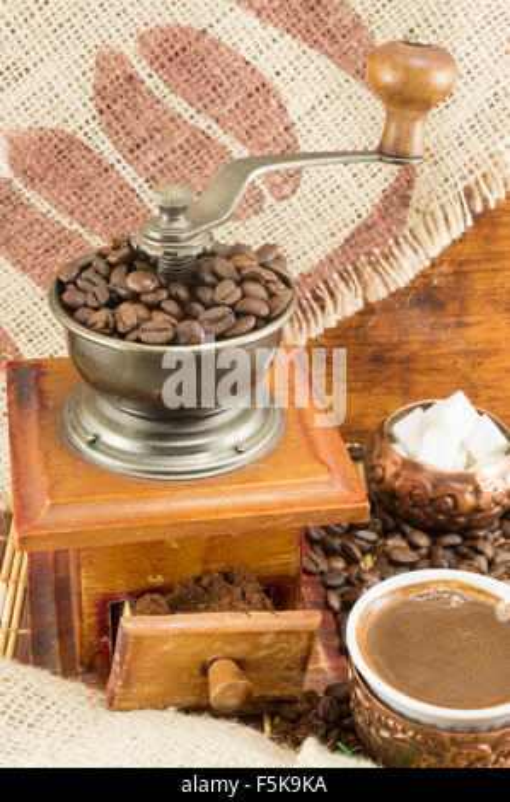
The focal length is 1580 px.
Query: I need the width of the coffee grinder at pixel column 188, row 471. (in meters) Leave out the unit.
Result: 0.129
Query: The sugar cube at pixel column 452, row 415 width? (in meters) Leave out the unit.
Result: 0.017
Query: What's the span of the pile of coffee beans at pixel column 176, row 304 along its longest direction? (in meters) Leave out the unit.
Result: 0.079
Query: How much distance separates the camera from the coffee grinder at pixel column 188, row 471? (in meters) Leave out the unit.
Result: 0.547
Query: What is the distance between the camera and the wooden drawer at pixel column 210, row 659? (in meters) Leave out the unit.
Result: 0.524
